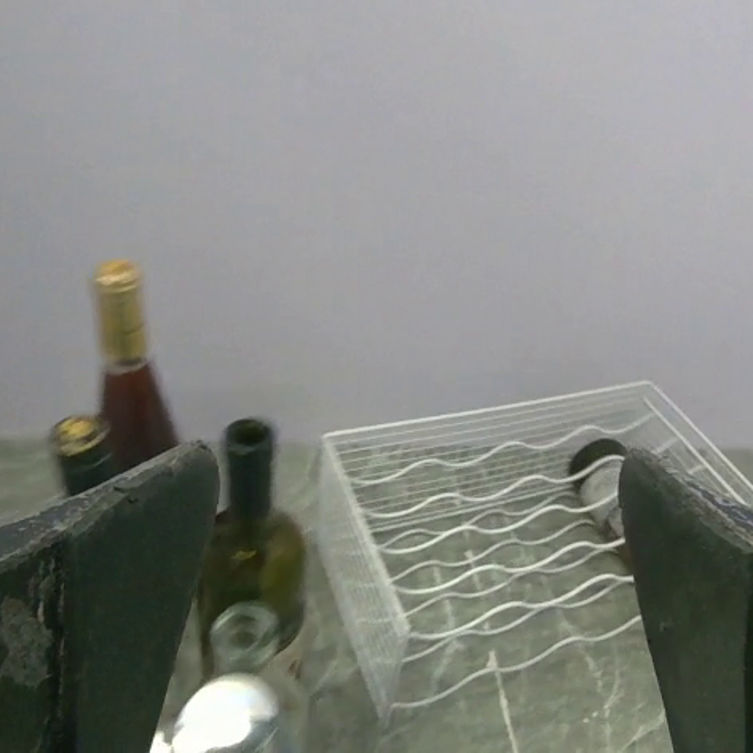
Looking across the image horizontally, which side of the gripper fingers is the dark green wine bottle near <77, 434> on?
left
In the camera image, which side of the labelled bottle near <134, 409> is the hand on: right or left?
right
